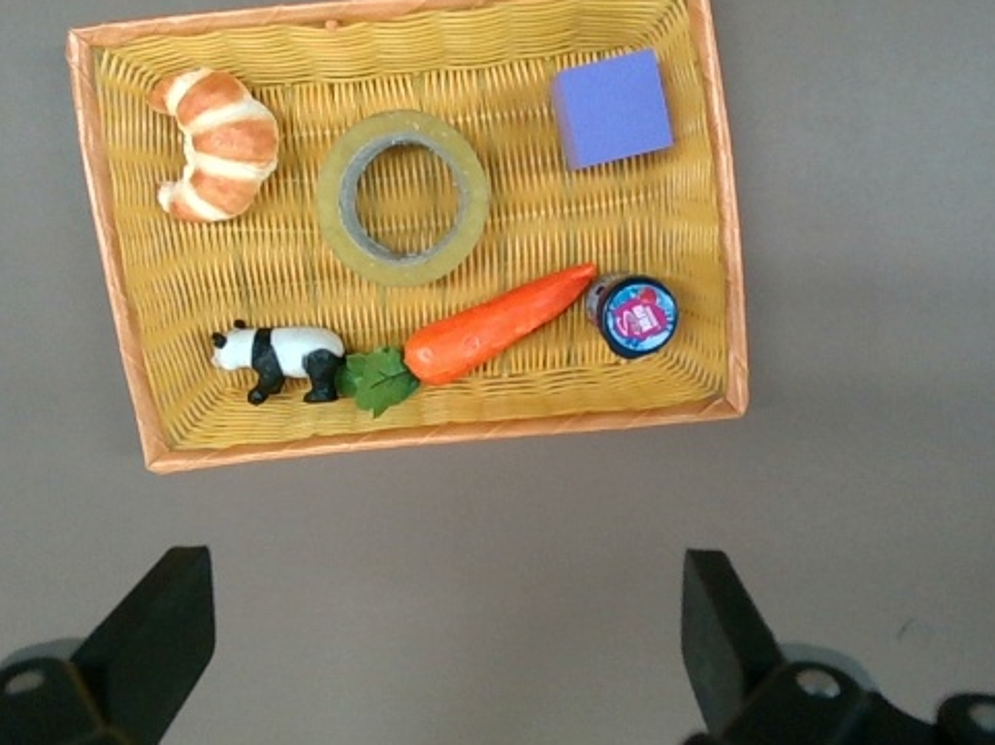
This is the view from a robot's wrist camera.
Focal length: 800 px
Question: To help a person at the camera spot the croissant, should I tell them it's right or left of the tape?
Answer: left

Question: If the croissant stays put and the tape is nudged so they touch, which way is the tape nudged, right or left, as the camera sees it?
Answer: left

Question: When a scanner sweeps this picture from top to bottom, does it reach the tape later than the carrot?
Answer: no

